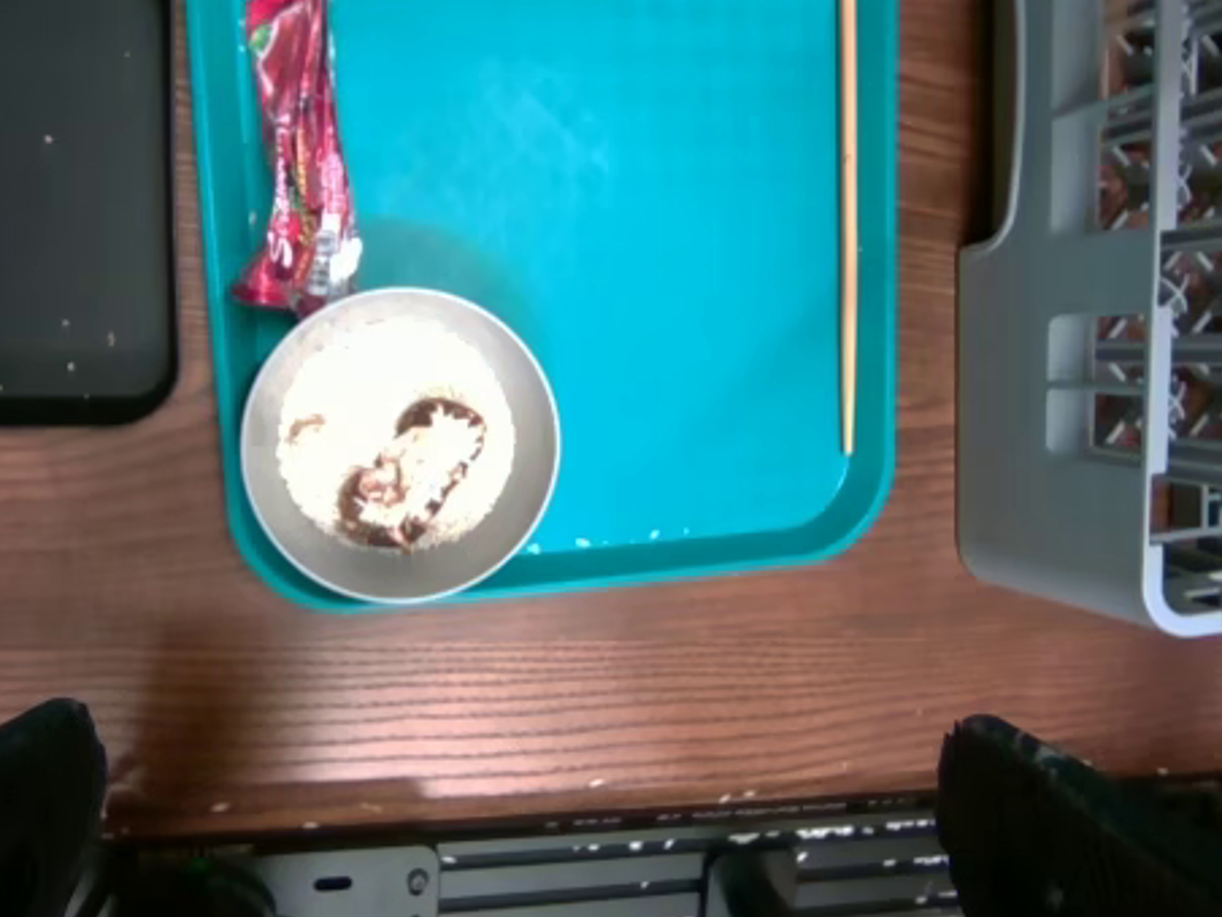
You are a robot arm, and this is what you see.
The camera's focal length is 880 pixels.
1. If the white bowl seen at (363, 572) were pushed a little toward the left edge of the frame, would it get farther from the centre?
Yes.
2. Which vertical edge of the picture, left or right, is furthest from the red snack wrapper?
Right.
